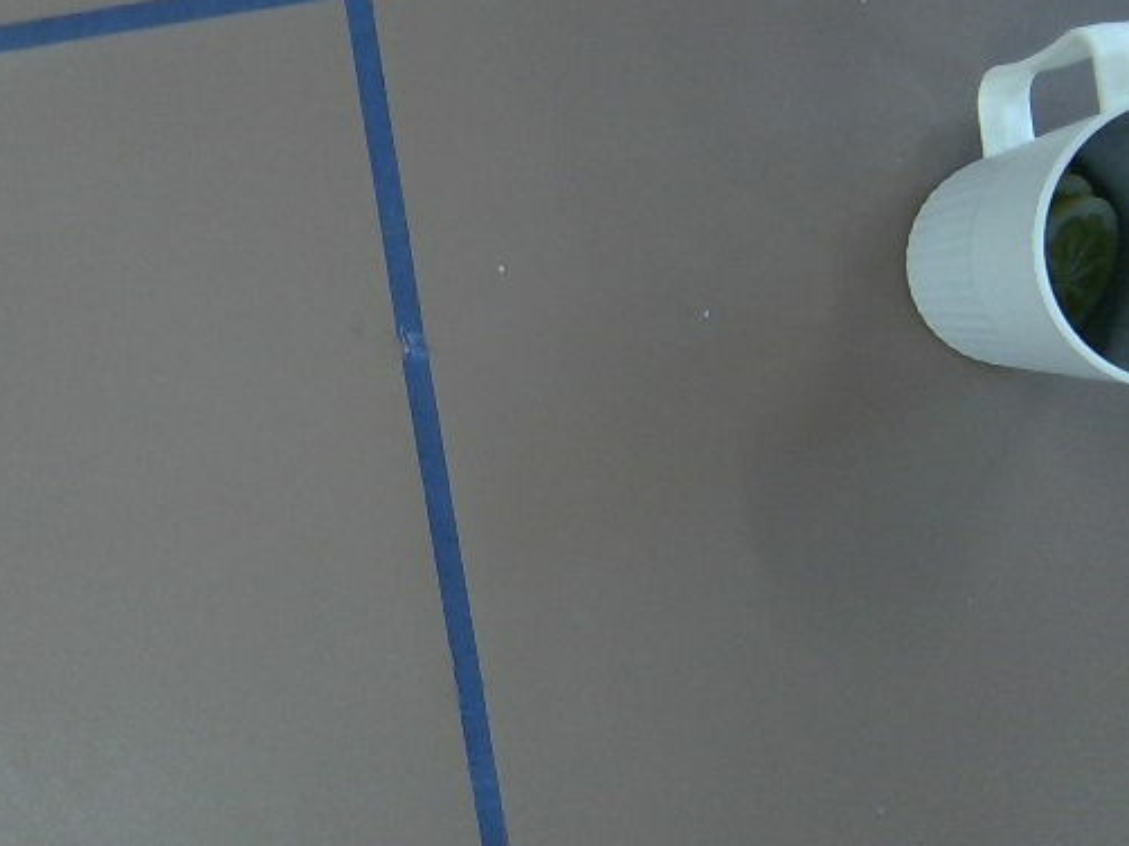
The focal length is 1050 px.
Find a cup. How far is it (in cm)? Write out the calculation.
Position in the image: (979, 280)
Edge pixels: (1051, 46), (1051, 372)
Size in the image = 372 - 46 = 326 px
True size ≈ 10.5 cm
Depth = focal length · true size / size in the image = 1050 · 10.5 / 326 = 33.8 cm
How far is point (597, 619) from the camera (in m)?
0.390
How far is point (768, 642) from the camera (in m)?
0.390
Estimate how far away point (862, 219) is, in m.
0.388
